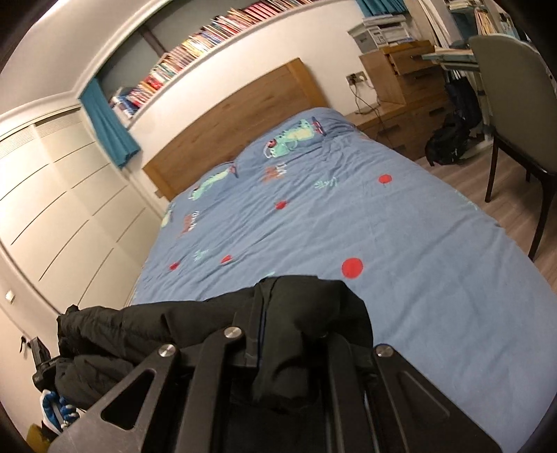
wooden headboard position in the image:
[237, 118]
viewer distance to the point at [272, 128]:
143.3cm.
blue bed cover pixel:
[383, 226]
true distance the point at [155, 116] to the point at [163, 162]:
42.1cm.
